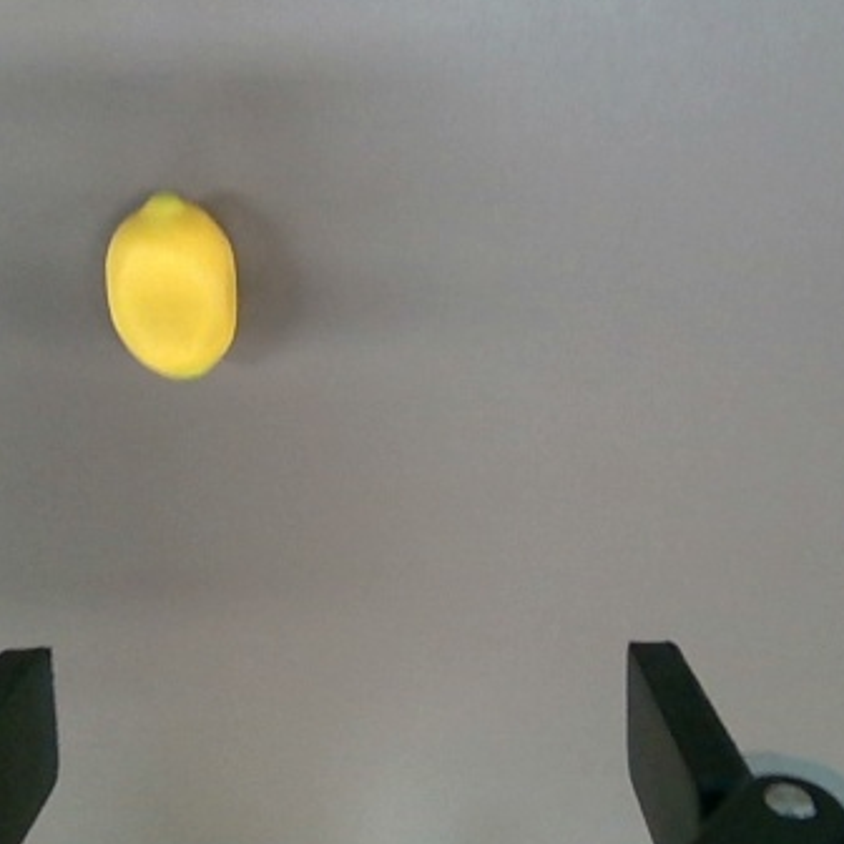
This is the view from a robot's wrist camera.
Input: How long do you think the yellow lemon is (metres)? Reply in plain English.
Output: 0.087 m or so.
Input: Is the yellow lemon small enough across to fit a 0.1 m opening? Return a boolean.
Output: true
Input: So how far away from us is the yellow lemon in this picture (metres)? Reply in plain English.
Output: The yellow lemon sits about 0.447 m away.
